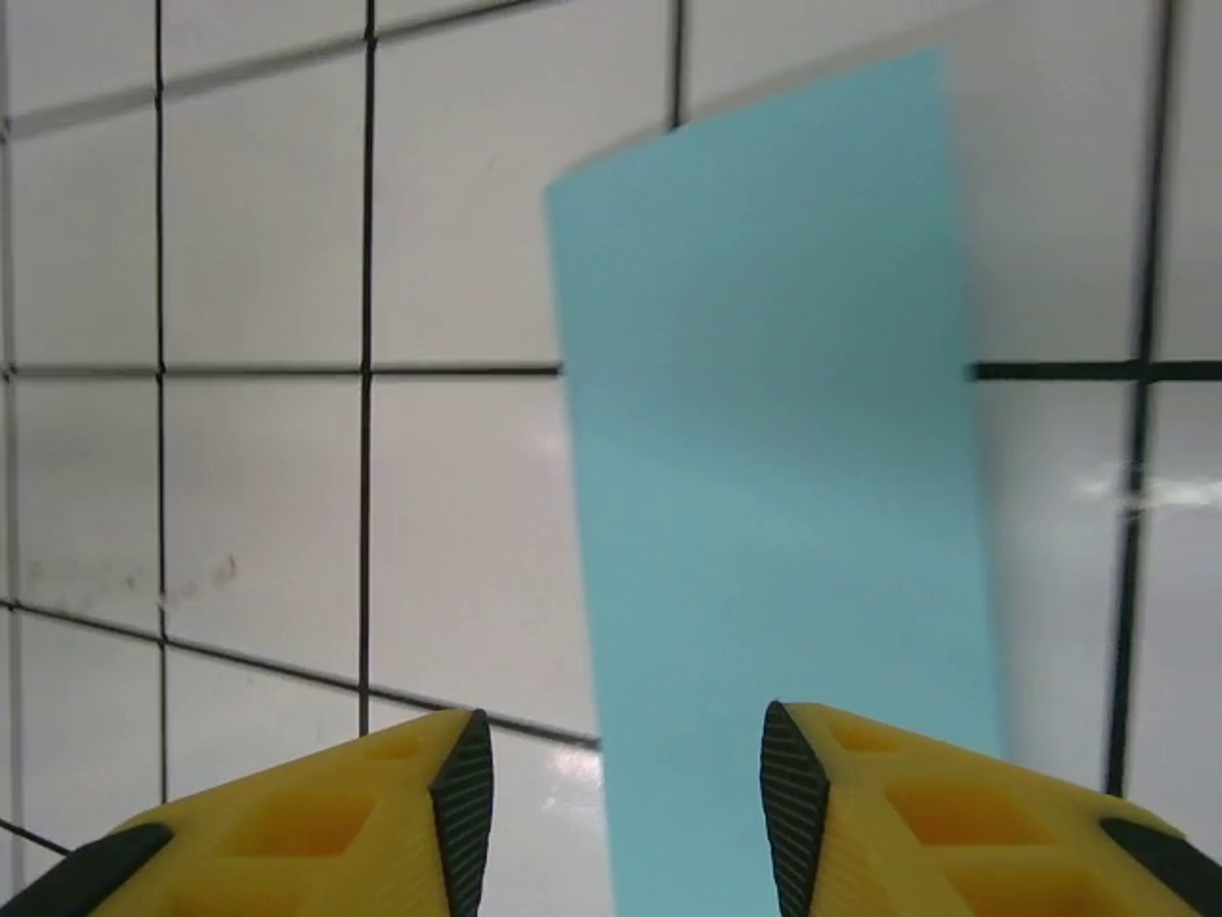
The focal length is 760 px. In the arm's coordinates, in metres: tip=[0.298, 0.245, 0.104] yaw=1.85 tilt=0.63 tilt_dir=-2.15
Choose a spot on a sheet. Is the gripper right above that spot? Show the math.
Sheet: pixel (783, 442)
Spot straight below the gripper: (795, 609)
Error right in the picture ≈ -0.002 m
Error up in the picture ≈ 0.039 m
Picture right, in the arm's axes = (cos(yaw), sin(yaw)) = (cos(1.85), sin(1.85)) = (-0.276, 0.961)
Picture up, in the arm's axes = (-sin(yaw), cos(yaw)) = (-0.961, -0.276)
Move = error right · picture right + error up · picture up = -0.002 · (-0.276, 0.961) + 0.039 · (-0.961, -0.276) = (-0.037, -0.013) m
Target = tip + move = (0.298, 0.245) + (-0.037, -0.013) = (0.261, 0.232) m
Length of the move = √((-0.037)² + (-0.013)²) = 0.039 m
Lined up (within 0.02 m)? 0.039 ≥ 0.02, so no
